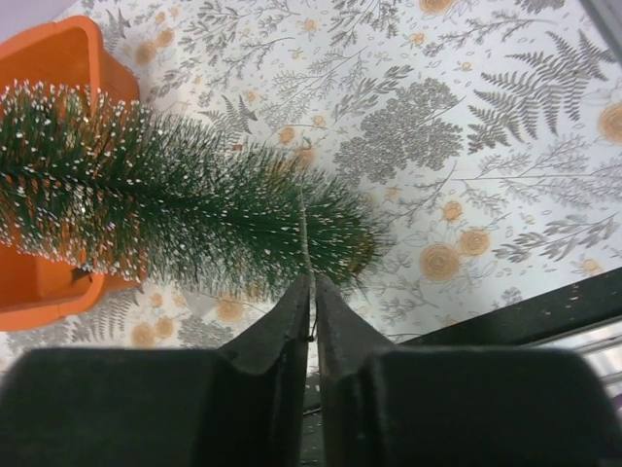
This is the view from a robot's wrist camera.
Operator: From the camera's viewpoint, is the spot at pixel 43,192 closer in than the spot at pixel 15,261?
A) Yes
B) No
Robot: A) Yes
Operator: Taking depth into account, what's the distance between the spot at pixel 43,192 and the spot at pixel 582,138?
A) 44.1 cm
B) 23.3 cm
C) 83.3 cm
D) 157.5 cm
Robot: A) 44.1 cm
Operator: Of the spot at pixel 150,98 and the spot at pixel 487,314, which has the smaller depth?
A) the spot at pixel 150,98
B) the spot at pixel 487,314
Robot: B) the spot at pixel 487,314
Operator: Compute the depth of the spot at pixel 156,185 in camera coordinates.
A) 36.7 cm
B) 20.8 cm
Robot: B) 20.8 cm
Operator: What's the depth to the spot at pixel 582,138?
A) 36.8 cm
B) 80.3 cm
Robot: A) 36.8 cm
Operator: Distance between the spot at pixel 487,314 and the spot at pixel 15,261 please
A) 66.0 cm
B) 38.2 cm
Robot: A) 66.0 cm
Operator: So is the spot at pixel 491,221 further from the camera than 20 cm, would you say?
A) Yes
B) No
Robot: A) Yes
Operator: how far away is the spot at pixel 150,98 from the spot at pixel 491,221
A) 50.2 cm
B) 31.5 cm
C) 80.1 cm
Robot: A) 50.2 cm
